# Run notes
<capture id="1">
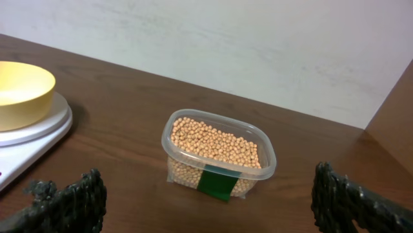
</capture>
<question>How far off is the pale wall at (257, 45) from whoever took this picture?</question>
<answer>approximately 56.6 cm</answer>
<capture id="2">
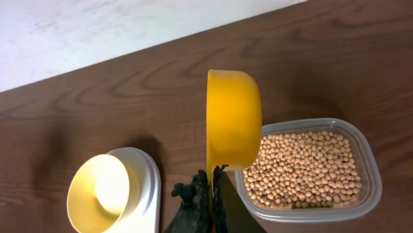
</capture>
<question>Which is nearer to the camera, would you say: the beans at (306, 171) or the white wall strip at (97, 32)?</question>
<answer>the beans</answer>
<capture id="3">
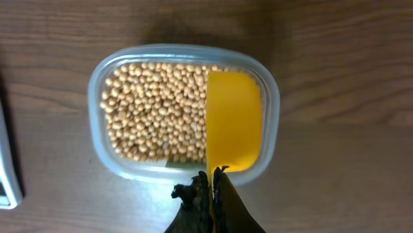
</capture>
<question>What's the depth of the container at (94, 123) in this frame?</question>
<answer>approximately 18.2 cm</answer>
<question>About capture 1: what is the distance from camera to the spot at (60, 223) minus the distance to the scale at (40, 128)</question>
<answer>approximately -20.3 cm</answer>
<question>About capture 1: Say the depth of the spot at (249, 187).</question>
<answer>approximately 28.5 cm</answer>
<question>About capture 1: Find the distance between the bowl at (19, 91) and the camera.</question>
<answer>approximately 30.5 cm</answer>
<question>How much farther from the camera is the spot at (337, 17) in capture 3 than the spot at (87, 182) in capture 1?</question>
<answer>13.0 cm</answer>
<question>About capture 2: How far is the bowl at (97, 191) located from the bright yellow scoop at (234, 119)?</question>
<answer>approximately 35.9 cm</answer>
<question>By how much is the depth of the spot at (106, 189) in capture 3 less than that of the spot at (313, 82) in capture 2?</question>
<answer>8.2 cm</answer>
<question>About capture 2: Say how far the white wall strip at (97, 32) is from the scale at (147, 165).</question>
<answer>approximately 33.0 cm</answer>
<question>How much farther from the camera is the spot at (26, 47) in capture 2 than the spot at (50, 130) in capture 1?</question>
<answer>22.5 cm</answer>
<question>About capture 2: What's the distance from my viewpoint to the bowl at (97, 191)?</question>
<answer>approximately 36.6 cm</answer>
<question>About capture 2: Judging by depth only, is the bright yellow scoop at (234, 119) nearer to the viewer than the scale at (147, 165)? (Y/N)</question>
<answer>Y</answer>
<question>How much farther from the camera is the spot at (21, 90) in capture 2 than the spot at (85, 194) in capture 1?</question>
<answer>56.4 cm</answer>
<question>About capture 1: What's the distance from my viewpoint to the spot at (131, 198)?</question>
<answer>approximately 26.4 cm</answer>
